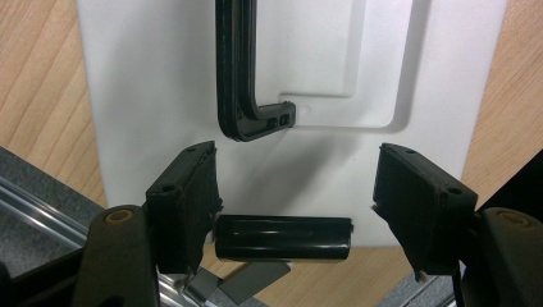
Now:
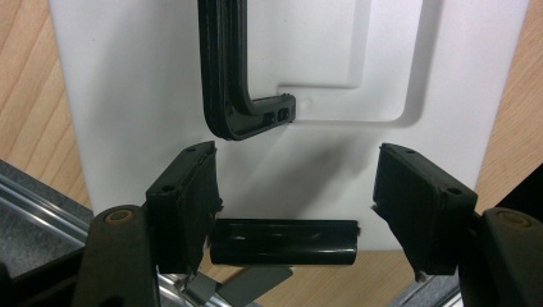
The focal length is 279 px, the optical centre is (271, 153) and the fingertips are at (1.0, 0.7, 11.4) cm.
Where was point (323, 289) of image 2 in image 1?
[319, 285]
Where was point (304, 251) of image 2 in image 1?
[301, 246]
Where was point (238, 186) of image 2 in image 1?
[242, 184]
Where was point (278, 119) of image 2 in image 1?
[280, 124]
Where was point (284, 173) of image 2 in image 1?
[284, 173]
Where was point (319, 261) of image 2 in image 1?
[315, 255]
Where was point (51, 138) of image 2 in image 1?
[69, 139]
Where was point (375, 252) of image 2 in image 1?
[369, 248]
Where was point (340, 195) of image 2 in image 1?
[335, 194]
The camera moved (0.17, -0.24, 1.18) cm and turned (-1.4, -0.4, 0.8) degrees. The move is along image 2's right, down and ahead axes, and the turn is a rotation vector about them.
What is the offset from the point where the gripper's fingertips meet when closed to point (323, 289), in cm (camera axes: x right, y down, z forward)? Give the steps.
Match in image 1: (319, 285)
Lens distortion: small
Corrected for the turn = (319, 285) rotated by (1.4, 0.4, -0.8) degrees = (322, 276)
Parallax in y = 276 - 289 = -13 px
Pixels from centre = 276 - 153 = 123 px
Depth = (focal length · move down - pixels from centre · move ahead) / parallax = (279 · (-0.24) - 123 · 1.18) / (-13) = (-66.96 - 145.14) / (-13) = -212.1 / (-13) = 16.3 cm
Right of the camera = (x - centre x) · depth / focal length = (323 - 271) · 16.3 / 279 = 3.0 cm
Down from the camera = (y - centre y) · depth / focal length = (289 - 153) · 16.3 / 279 = 7.9 cm
From the fingertips = (right, down, depth) - fingertips = (3.0, 7.9, 16.3) - (1.0, 0.7, 11.4) = (2.0, 7.2, 4.9) cm
Between the fingers? no
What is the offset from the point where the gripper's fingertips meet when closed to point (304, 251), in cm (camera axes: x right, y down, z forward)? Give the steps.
Match in image 1: (301, 246)
Lens distortion: small
Corrected for the turn = (301, 246) rotated by (1.4, 0.4, -0.8) degrees = (304, 238)
Parallax in y = 238 - 251 = -13 px
Pixels from centre = 238 - 153 = 85 px
Depth = (focal length · move down - pixels from centre · move ahead) / parallax = (279 · (-0.24) - 85 · 1.18) / (-13) = (-66.96 - 100.3) / (-13) = -167.26 / (-13) = 12.9 cm
Right of the camera = (x - centre x) · depth / focal length = (304 - 271) · 12.9 / 279 = 1.5 cm
Down from the camera = (y - centre y) · depth / focal length = (251 - 153) · 12.9 / 279 = 4.5 cm
From the fingertips = (right, down, depth) - fingertips = (1.5, 4.5, 12.9) - (1.0, 0.7, 11.4) = (0.5, 3.8, 1.5) cm
Between the fingers? no
